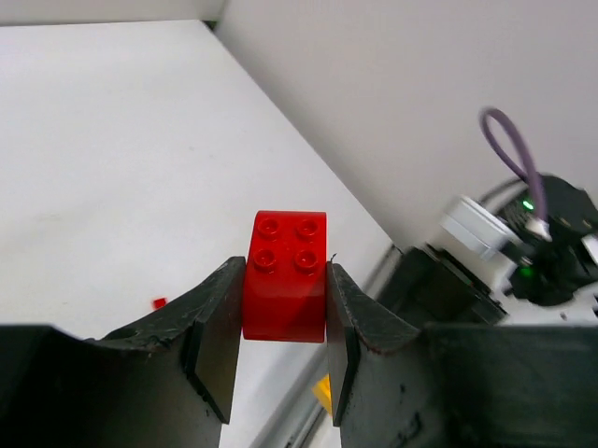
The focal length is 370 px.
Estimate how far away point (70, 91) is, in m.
0.566
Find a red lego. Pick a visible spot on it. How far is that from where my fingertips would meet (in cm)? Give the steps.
Where the fingertips would meet: pixel (284, 268), depth: about 14.9 cm
Red lego: pixel (285, 274), depth: about 13.8 cm
Forward = object depth - fingertip depth = 13.8 - 14.9 = -1.1 cm
Right of the fingertips: about 0.1 cm
Down from the fingertips: about 0.1 cm
Total distance = sqrt(forward^2 + right^2 + down^2) = sqrt((-1.1)^2 + 0.1^2 + 0.1^2) = 1.1 cm
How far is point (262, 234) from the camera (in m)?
0.146
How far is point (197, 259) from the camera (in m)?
0.549
